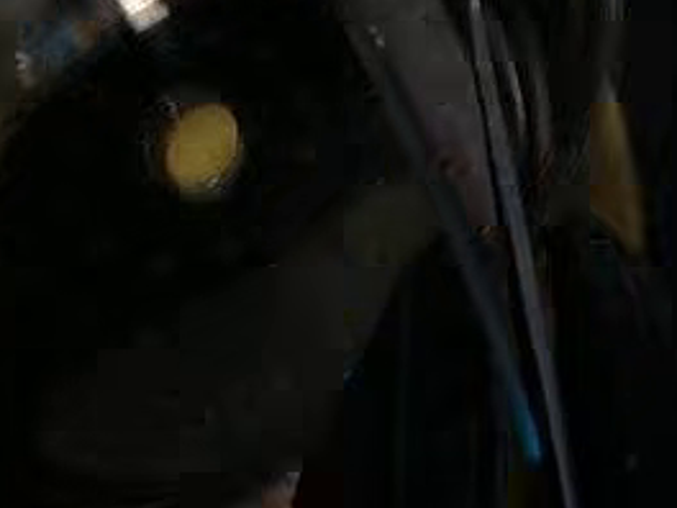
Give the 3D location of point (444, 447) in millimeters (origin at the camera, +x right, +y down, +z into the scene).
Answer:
(8, 13, 75)

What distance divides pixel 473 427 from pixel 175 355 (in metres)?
0.117

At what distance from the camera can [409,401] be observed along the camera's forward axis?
7.8cm

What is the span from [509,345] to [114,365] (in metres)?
0.119

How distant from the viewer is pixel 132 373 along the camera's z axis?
0.615 ft

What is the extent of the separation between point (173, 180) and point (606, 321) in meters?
0.131

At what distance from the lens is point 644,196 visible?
19.4 cm

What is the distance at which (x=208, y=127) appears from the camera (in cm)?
20.0

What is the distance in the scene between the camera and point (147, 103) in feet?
0.676

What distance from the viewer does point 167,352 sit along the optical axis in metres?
0.187

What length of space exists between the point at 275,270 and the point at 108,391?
3.5 cm

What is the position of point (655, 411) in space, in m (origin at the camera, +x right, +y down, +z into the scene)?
(0.022, 0.011, 0.074)

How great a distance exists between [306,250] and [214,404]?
29 millimetres

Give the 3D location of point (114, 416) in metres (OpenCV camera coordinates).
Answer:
(-0.038, 0.027, 0.185)

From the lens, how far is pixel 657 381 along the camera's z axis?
7.6 cm

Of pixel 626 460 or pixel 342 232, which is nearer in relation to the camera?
pixel 626 460

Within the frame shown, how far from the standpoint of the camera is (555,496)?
0.241 feet

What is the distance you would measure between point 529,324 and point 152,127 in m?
0.134

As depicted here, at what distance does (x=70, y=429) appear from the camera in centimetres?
18.5
